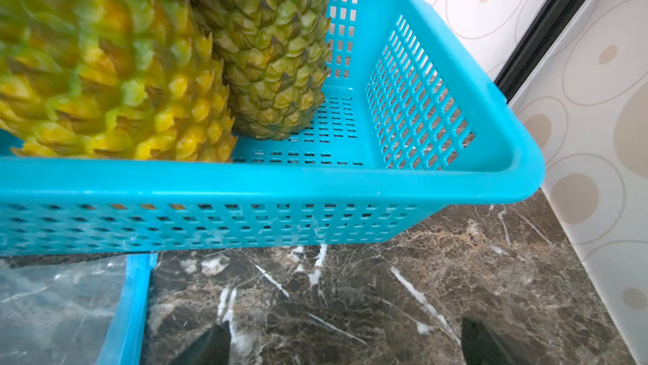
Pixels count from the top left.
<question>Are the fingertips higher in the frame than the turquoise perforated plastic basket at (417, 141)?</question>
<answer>no</answer>
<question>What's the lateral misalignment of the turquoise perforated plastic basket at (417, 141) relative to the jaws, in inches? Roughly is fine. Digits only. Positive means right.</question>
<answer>2</answer>
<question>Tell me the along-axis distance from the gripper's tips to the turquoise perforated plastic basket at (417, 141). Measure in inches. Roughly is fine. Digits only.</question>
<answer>5</answer>
